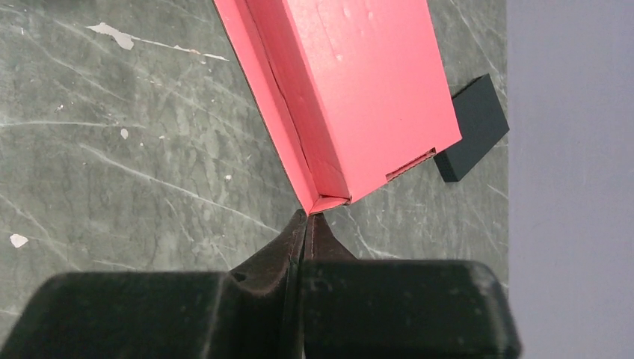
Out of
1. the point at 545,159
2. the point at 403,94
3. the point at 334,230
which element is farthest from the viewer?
the point at 545,159

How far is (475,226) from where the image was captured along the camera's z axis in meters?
0.51

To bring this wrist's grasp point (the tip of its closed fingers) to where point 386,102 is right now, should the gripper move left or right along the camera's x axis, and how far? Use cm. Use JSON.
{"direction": "right", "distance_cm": 3.5}

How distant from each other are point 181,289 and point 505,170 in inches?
24.42

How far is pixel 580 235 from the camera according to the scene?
47.2 centimetres

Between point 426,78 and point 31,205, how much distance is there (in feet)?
0.95

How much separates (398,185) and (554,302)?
32.1 centimetres

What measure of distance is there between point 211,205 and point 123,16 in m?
0.18

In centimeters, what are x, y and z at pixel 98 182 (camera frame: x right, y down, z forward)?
(-18.3, 0.3, 26.3)

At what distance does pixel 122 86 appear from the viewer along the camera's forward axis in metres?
0.27

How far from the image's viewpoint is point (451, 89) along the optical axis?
1.621ft

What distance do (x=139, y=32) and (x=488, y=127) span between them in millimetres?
469

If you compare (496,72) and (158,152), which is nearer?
(158,152)

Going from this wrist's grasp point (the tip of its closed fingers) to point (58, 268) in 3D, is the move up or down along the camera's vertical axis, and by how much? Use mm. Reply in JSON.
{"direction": "down", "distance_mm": 51}

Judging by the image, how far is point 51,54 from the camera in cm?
25.0

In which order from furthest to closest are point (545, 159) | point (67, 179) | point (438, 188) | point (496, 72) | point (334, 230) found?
1. point (496, 72)
2. point (545, 159)
3. point (438, 188)
4. point (334, 230)
5. point (67, 179)

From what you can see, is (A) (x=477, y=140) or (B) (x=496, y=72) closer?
(A) (x=477, y=140)

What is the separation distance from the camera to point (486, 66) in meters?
0.54

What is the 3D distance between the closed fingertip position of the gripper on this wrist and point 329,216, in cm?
22.7

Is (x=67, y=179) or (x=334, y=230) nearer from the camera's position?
(x=67, y=179)

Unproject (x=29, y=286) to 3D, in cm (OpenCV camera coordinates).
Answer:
(-21.8, 8.1, 23.8)

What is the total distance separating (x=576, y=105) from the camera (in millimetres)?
487

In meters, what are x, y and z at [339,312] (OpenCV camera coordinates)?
(0.002, 0.013, 0.031)

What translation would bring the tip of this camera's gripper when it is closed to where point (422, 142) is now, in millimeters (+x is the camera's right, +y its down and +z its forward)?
(55, -36, 10)

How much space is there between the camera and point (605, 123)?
1.493 ft

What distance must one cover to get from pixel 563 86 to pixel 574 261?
268 mm

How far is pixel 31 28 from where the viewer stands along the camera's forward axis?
24.5 centimetres
